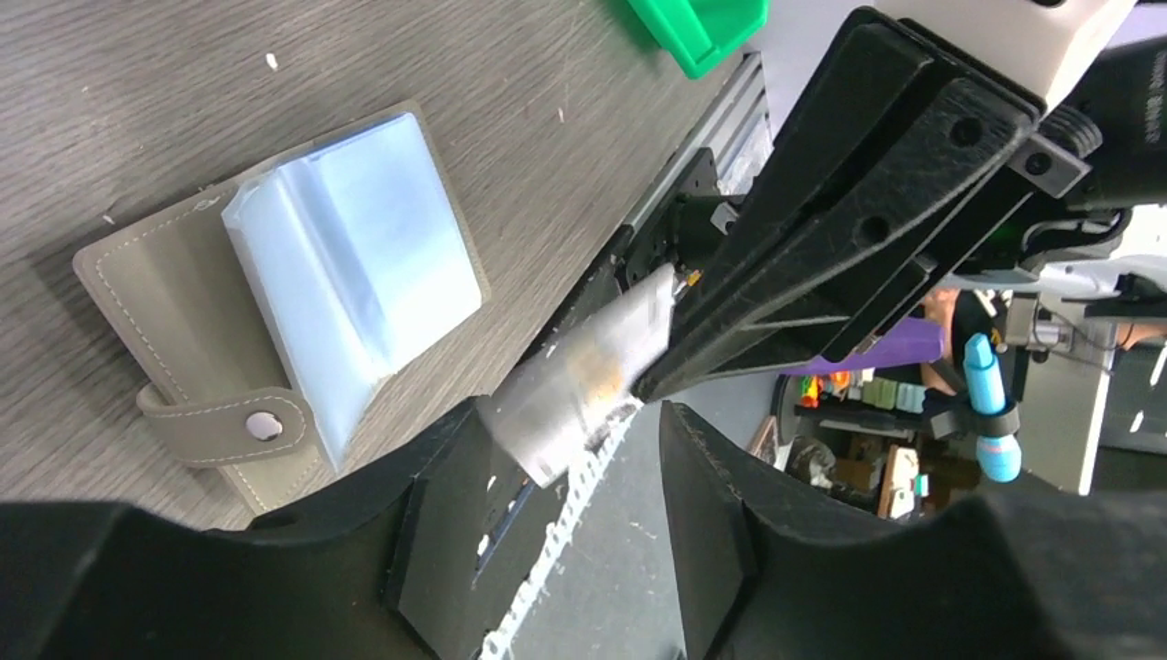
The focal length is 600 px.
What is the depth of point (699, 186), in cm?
53.7
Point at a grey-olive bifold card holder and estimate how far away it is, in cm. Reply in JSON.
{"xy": [281, 288], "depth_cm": 18.8}
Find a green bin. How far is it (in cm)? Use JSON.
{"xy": [702, 28], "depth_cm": 42.7}
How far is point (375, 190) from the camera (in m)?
0.239
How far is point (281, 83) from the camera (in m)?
0.219
